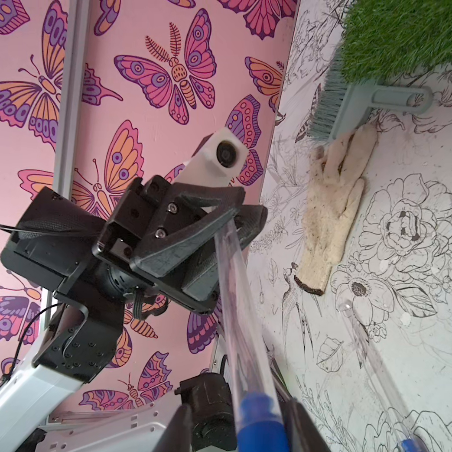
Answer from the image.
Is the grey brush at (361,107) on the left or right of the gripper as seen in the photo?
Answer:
Right.
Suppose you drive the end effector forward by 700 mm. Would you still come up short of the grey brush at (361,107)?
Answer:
No.
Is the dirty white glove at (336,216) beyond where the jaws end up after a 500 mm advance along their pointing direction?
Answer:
No.
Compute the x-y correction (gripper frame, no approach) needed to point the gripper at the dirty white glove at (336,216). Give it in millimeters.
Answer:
Right: 124 mm and down: 39 mm.
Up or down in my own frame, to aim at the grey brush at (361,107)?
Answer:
Up.
